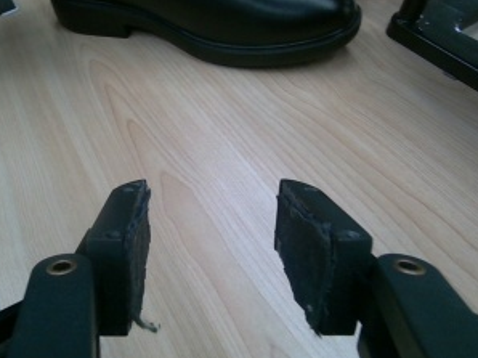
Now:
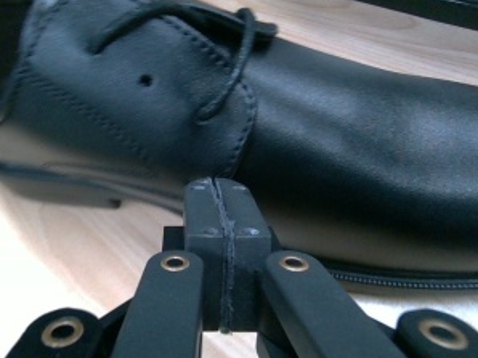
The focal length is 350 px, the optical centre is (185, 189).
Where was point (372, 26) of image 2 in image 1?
out of view
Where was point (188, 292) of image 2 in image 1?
on the gripper
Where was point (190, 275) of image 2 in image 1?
on the gripper
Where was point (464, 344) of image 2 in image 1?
on the gripper
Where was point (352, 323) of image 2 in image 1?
on the gripper
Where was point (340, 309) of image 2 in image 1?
on the gripper
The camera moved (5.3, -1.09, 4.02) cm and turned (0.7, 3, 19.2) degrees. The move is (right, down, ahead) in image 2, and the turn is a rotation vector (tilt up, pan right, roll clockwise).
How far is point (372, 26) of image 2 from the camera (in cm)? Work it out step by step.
Same point in image 1: out of view, so can't triangulate
Depth ≈ 21.0 cm
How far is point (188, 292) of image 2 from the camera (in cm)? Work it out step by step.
Same point in image 1: it moves with the camera, so can't triangulate
Depth ≈ 6.2 cm
